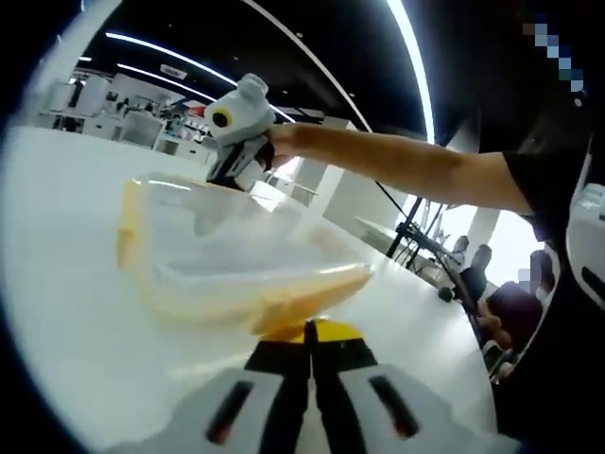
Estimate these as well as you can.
Depth of pixel (323, 171) from the viewer?
About 4.37 metres
Measured from the camera, is pixel (425, 110) farther than pixel (270, 61)? Reply YES or NO.
NO
Please tell me the depth of pixel (275, 61) as seen from the camera.
About 2.67 metres
does the camera sit more than 0.15 metres from pixel (280, 155)
Reply YES or NO.
YES
Compare the depth of pixel (390, 254) and pixel (157, 98); which is closer to the camera?
Pixel (390, 254)
How long would a straight line from pixel (270, 61) to pixel (280, 155) be?
About 3.88 metres
